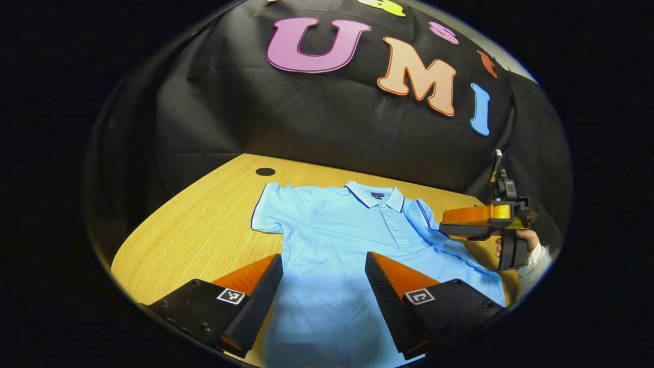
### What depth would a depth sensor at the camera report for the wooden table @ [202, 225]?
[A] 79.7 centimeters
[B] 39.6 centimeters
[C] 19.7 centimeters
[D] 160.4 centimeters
[C]

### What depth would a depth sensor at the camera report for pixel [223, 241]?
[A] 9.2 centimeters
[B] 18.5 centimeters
[B]

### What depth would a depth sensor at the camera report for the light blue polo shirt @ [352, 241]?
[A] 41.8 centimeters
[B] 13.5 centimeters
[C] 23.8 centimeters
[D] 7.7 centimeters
[C]

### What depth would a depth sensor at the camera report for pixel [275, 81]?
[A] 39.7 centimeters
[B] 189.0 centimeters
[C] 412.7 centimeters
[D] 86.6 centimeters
[A]

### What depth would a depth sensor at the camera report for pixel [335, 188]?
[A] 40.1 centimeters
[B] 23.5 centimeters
[A]

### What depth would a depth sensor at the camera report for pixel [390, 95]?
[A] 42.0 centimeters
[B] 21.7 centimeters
[A]

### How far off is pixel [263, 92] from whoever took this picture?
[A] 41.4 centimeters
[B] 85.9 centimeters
[A]

